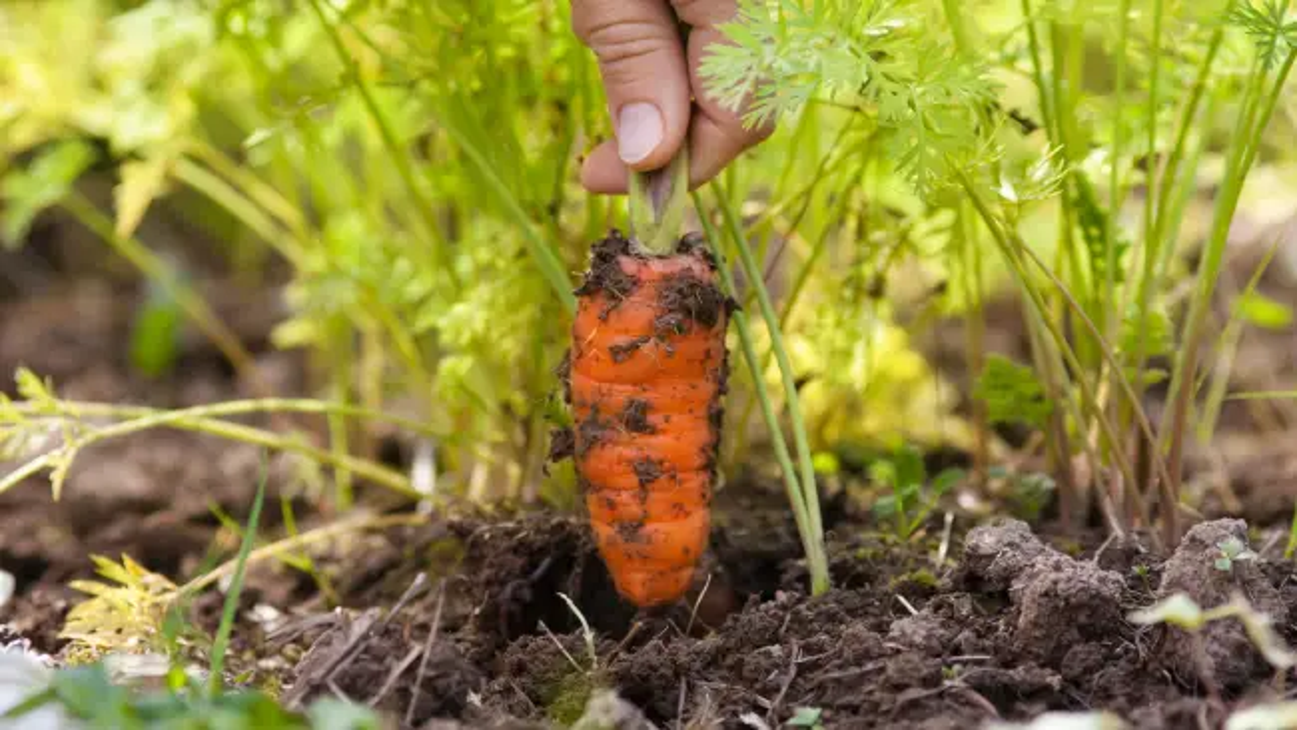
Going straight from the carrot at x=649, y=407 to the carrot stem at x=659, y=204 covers 0.05 meters.
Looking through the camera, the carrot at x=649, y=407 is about 0.50 meters away.
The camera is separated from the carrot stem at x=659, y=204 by 0.48 meters.
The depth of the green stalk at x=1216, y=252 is 0.50 meters.
